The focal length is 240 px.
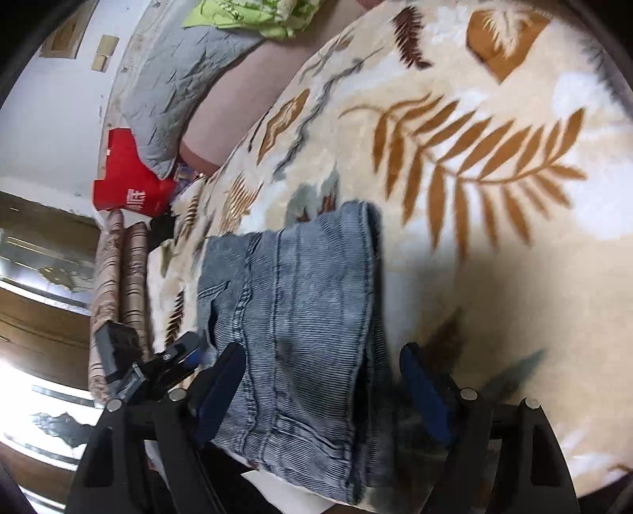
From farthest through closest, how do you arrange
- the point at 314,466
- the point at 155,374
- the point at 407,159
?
the point at 155,374 → the point at 407,159 → the point at 314,466

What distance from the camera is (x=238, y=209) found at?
0.366 metres

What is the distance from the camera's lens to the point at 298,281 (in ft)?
0.497

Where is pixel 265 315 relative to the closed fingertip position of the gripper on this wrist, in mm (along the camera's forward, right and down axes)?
(32, -39, -11)

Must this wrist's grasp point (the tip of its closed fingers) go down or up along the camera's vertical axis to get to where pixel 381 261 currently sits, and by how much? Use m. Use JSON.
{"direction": "up", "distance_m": 0.047}

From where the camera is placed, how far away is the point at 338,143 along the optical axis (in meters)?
0.178

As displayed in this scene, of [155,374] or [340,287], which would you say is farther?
[155,374]

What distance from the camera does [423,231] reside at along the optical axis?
4.96 inches

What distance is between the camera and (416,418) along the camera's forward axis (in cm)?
10.6

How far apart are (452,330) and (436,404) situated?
0.149 ft

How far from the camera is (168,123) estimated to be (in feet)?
1.589

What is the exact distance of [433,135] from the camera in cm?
13.1

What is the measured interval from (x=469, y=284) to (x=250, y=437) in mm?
172

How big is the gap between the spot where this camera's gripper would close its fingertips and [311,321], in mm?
16

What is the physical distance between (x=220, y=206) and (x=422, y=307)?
45.5cm

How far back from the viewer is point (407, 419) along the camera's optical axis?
109 millimetres

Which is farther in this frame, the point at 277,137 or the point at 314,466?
the point at 277,137

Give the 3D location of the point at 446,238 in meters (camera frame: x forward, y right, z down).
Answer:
(0.116, 0.067, -0.021)

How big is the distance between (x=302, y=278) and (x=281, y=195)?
0.134 metres

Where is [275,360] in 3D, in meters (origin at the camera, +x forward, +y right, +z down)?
(0.148, -0.029, 0.053)

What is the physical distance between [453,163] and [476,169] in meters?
0.015

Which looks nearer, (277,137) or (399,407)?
(399,407)

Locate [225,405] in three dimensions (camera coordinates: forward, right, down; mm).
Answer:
(82, -38, 51)

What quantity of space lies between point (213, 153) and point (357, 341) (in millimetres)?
711

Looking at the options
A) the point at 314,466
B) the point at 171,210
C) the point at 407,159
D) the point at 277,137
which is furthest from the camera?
the point at 171,210

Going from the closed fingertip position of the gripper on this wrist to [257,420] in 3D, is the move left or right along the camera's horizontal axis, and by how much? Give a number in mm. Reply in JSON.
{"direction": "left", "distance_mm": 47}

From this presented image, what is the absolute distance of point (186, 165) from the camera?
2.164ft
